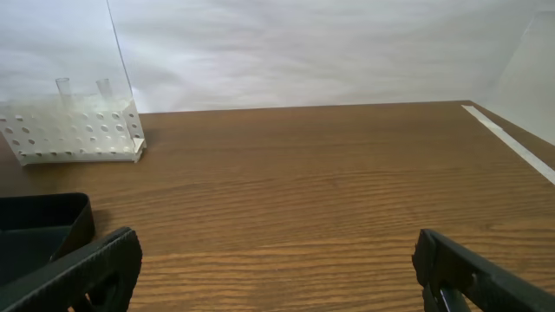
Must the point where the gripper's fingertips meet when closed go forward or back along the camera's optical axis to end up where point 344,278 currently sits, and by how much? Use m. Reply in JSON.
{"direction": "forward", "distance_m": 0.181}

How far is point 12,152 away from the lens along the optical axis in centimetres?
46.3

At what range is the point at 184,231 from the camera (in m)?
0.327

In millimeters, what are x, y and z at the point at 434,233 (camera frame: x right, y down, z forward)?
(49, 23, 88)

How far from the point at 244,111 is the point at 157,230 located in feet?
1.137

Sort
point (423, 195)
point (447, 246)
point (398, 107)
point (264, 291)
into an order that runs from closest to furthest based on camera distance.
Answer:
point (447, 246) < point (264, 291) < point (423, 195) < point (398, 107)

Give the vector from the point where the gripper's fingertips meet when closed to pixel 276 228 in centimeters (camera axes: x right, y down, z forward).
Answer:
(-0.2, 5.3, 23.6)

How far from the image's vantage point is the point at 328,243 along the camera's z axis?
1.035 ft

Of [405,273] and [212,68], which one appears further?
[212,68]

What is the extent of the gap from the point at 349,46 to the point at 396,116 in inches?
7.00

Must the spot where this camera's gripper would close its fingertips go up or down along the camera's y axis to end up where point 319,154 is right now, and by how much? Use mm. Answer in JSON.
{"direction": "up", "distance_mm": 36}

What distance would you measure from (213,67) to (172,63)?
0.262ft

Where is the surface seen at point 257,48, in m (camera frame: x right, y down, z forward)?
(-0.039, -0.218, 0.556)

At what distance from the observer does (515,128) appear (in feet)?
1.844

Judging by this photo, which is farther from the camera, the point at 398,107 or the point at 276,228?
the point at 398,107

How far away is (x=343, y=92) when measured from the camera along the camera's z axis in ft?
2.067

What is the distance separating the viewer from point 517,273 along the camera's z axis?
0.285 m

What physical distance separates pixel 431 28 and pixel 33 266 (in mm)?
734

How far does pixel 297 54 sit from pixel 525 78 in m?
0.486

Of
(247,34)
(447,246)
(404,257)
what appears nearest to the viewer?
(447,246)

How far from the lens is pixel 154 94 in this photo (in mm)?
580

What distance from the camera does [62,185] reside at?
0.394 metres

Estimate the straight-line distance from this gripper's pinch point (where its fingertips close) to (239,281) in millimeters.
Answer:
202

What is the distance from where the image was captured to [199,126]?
54.7 centimetres

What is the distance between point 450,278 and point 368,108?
59.6 centimetres

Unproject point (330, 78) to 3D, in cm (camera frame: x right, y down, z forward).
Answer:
(11.4, -17.3, 60.8)

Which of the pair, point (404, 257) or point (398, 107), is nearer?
point (404, 257)
